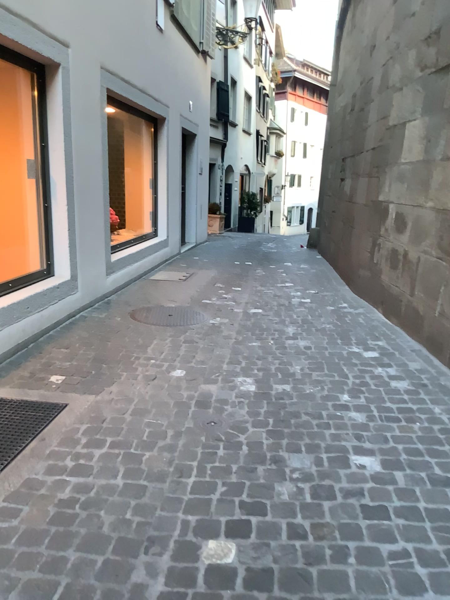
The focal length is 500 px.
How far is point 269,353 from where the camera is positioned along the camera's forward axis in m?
3.57

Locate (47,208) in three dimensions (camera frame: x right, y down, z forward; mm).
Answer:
(-1466, -701, 4121)

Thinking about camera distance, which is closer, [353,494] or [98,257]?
[353,494]

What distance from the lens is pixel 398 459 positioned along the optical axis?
2.21 meters

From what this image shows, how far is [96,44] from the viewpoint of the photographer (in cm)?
450

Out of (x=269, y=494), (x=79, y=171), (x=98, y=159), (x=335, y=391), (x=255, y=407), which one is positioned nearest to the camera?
(x=269, y=494)

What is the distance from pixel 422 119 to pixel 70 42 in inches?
114

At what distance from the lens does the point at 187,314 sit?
458 cm

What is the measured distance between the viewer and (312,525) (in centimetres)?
179

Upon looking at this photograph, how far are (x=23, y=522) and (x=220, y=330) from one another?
2491 mm

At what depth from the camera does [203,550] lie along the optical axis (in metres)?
1.67

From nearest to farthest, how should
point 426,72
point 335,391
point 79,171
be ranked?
point 335,391 < point 426,72 < point 79,171

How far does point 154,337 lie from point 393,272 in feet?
7.08

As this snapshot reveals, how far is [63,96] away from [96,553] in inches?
138

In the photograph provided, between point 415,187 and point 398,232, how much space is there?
432 mm

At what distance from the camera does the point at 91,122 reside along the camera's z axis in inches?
179

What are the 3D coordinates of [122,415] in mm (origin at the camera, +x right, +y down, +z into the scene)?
(-538, 639, 2623)

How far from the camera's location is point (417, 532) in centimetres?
176

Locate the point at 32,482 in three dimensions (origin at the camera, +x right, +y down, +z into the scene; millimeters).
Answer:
(-777, 769, 2023)

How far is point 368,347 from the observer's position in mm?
3680

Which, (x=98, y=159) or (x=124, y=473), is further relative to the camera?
(x=98, y=159)

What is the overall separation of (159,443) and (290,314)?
2493 mm
